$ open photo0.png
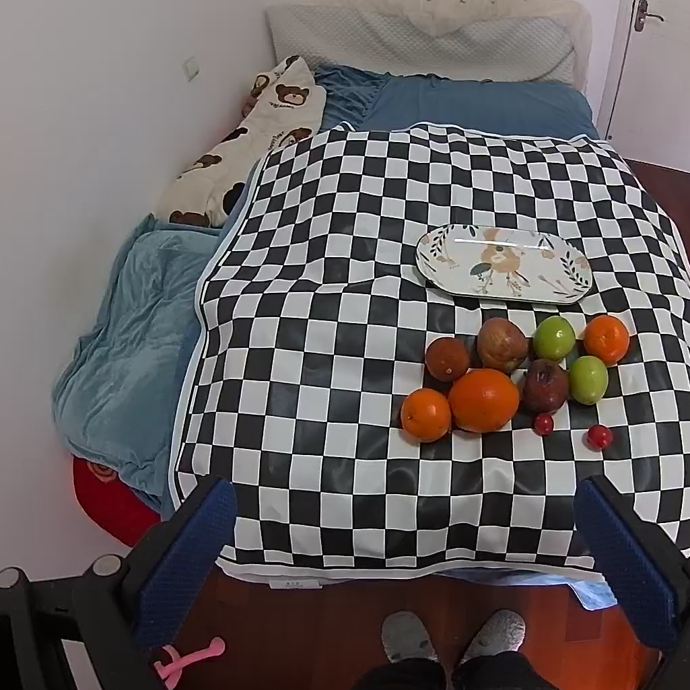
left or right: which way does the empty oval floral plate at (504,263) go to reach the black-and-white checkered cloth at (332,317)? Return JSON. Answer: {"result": "left"}
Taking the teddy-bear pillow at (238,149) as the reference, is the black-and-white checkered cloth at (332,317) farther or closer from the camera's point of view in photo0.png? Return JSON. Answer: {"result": "closer"}
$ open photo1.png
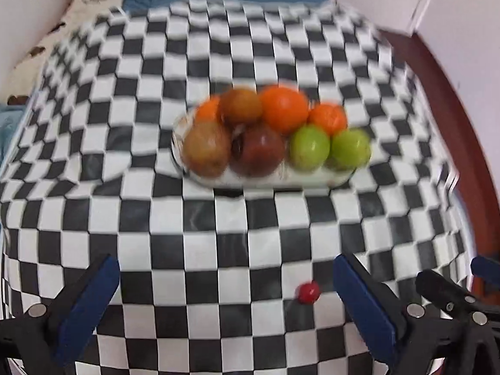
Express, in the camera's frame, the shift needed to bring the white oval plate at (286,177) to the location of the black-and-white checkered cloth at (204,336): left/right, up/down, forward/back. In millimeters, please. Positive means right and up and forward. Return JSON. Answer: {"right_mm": -96, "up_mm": -175, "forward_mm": -60}
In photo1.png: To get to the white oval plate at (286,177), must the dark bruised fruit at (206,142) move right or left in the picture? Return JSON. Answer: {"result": "right"}
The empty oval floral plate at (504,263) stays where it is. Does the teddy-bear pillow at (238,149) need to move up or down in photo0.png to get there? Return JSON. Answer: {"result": "down"}
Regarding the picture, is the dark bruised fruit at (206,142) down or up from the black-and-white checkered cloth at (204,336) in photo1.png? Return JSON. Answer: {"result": "up"}
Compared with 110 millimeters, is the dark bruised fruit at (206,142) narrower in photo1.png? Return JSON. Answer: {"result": true}
